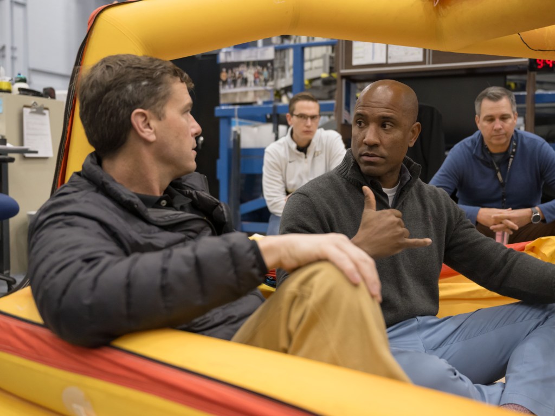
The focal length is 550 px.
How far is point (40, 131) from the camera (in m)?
4.160
